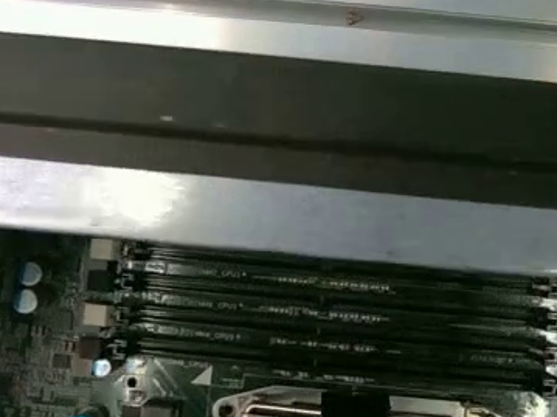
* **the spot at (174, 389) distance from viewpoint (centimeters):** 21
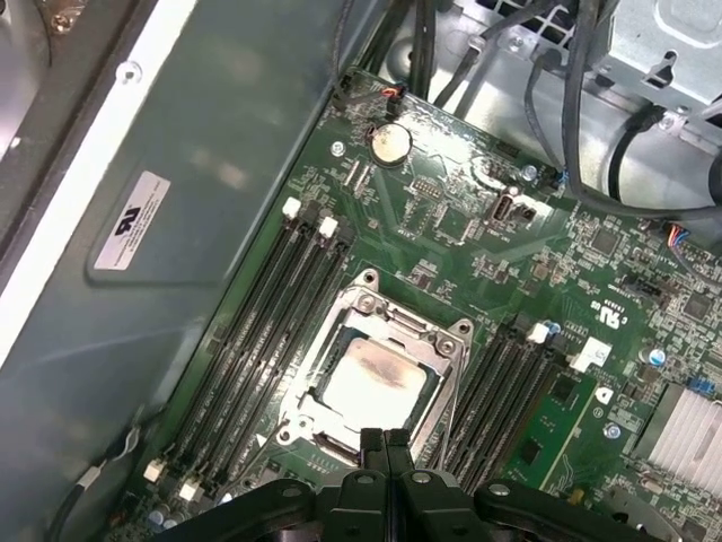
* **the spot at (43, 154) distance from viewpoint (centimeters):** 9
